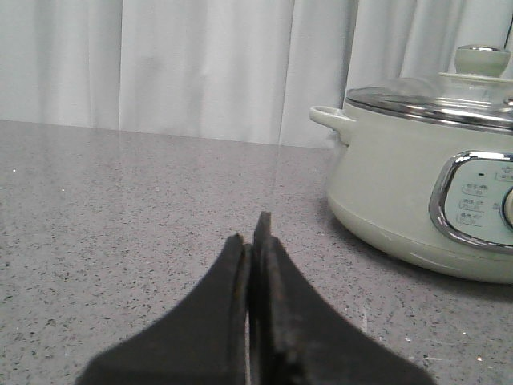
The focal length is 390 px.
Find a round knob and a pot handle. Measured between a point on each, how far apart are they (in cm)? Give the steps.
Round knob: pixel (476, 59), depth ~ 36.4 cm
Pot handle: pixel (330, 116), depth ~ 36.9 cm
Gap across the image ~ 14.2 cm
Depth gap = 36.9 - 36.4 = 0.5 cm
Distance = sqrt(gap across the image**2 + depth gap**2) = sqrt(14.2**2 + 0.5**2) = 14.2 cm
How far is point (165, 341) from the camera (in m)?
0.063
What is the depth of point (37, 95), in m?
0.744
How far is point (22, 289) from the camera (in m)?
0.272
